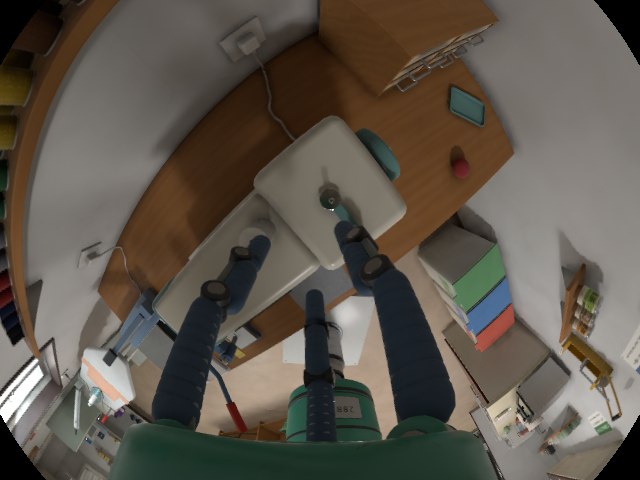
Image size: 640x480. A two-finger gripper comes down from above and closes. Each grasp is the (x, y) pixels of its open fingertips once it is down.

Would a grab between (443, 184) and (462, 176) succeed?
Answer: No

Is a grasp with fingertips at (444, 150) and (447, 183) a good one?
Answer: No

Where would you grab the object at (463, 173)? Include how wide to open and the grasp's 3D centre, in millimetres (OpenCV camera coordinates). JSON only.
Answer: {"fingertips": [[456, 154], [458, 181]], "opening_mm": 73, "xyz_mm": [367, -192, 484]}

